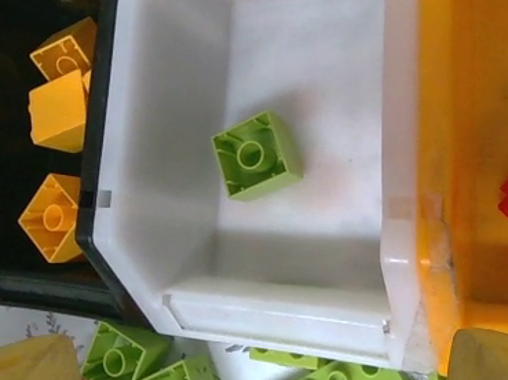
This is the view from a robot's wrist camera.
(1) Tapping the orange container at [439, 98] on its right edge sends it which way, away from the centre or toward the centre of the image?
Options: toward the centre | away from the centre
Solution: toward the centre
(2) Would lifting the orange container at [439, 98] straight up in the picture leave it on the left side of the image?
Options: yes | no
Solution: no
